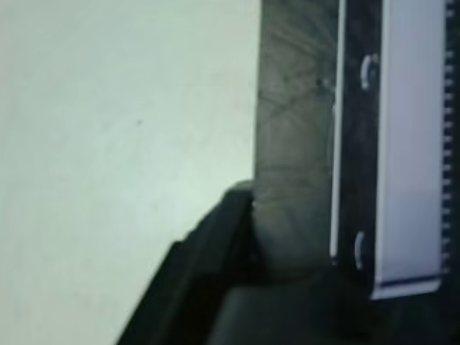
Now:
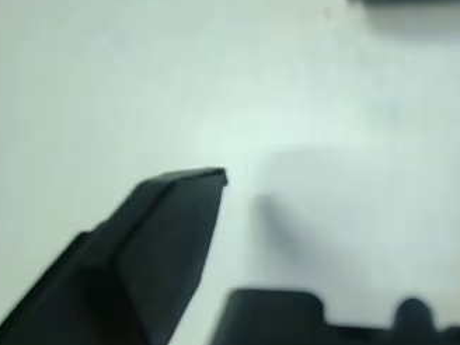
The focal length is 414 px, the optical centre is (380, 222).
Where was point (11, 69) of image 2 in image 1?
out of view
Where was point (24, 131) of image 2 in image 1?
out of view
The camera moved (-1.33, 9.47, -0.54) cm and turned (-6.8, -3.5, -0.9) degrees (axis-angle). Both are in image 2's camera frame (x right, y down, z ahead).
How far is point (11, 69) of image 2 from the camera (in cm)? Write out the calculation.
Match in image 1: out of view, so can't triangulate
Depth ≈ 13.5 cm
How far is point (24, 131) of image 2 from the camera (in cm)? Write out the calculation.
Match in image 1: out of view, so can't triangulate
Depth ≈ 13.3 cm
